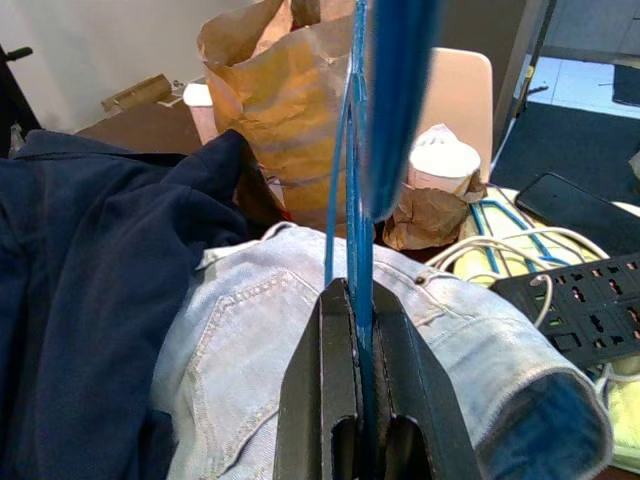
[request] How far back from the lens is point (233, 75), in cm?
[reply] That's 38.5 cm.
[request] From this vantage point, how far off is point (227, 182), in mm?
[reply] The camera is 417 mm from point (227, 182).
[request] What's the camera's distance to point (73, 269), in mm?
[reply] 307 mm, roughly.
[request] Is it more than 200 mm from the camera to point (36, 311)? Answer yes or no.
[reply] yes
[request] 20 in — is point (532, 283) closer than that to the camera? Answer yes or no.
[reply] yes
